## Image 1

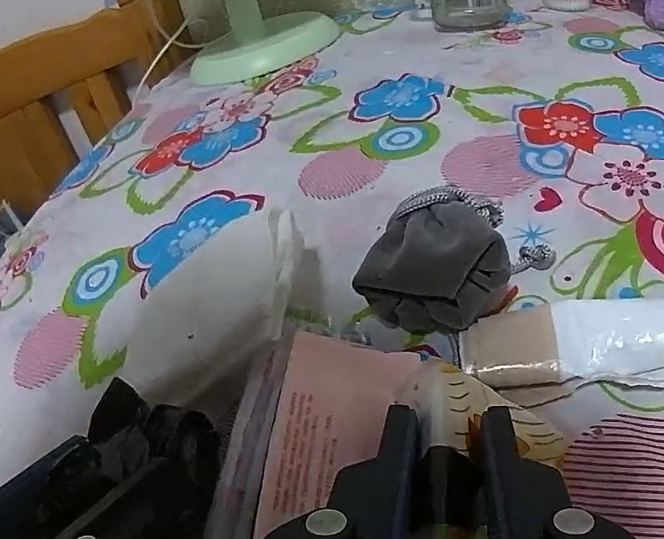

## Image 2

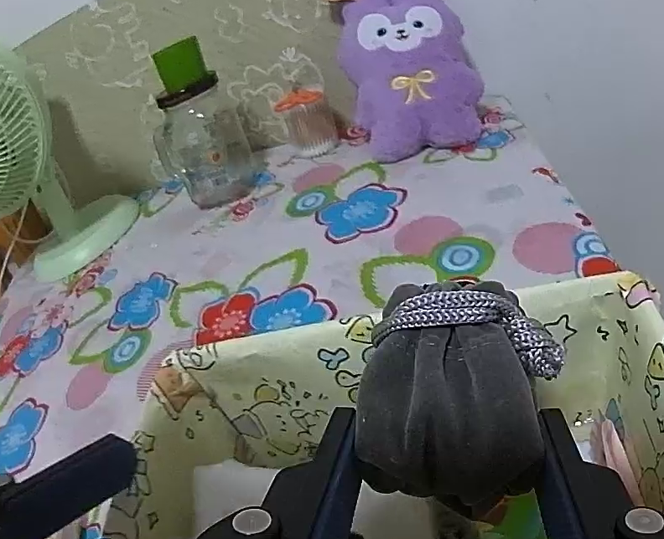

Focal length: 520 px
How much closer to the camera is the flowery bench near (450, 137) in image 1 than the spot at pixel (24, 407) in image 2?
10.2 cm.
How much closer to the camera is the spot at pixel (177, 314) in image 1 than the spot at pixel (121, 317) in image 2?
26.1 cm.
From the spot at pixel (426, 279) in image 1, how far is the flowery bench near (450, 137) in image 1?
About 15.8 cm.
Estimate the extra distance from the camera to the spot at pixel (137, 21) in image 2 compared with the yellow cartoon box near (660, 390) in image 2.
About 45.9 cm.
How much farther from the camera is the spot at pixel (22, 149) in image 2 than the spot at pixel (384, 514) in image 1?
39.7 cm.
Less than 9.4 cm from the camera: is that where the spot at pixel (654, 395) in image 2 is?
No.
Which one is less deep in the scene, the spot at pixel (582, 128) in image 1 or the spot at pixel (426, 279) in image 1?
The spot at pixel (426, 279) in image 1.
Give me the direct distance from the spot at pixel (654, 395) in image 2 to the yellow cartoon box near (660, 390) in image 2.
About 0.6 cm.
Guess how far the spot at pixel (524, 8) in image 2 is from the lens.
About 55.6 cm.
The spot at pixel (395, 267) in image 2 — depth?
About 38.0 cm.
